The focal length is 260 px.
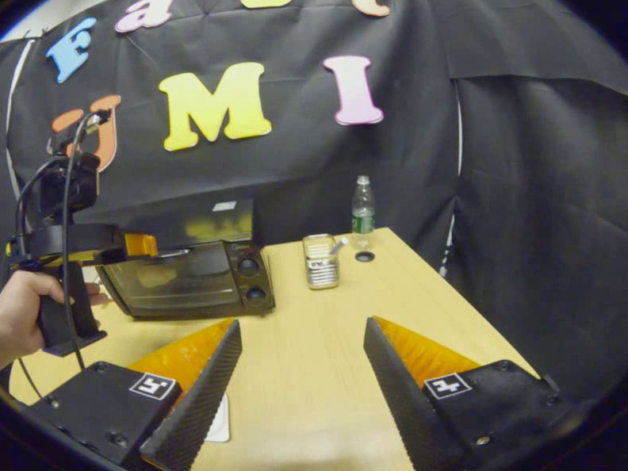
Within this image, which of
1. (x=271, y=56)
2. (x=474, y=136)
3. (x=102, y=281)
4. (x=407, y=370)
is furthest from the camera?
(x=474, y=136)

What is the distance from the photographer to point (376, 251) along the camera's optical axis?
0.694m

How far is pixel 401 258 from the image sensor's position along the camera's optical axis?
0.646 meters

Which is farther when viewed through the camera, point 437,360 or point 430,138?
point 430,138

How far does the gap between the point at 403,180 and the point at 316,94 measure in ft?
1.484

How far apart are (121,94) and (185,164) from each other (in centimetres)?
39.7

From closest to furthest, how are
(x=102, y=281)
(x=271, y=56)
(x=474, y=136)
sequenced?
(x=102, y=281), (x=271, y=56), (x=474, y=136)

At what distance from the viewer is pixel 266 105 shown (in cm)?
69.1

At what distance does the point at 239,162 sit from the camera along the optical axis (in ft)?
2.467

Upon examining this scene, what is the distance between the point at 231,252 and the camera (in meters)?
0.420

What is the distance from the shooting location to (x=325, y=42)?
2.020 feet

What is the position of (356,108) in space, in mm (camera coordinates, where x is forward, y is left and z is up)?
(723, -144, 467)

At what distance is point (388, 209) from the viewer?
89.7 centimetres

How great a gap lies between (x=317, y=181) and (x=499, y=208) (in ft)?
2.152

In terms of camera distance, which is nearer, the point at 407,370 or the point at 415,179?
the point at 407,370

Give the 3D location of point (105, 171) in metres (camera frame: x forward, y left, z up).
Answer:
(0.626, 0.719, 0.244)

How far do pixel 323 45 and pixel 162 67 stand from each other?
1.802 ft

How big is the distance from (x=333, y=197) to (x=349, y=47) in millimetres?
617

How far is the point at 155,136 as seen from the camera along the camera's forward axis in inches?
25.45

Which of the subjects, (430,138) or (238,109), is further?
(430,138)

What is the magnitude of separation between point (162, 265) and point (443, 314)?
0.561 meters

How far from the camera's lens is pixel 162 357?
92 millimetres

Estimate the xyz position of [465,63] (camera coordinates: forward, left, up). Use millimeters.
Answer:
(591, -582, 711)
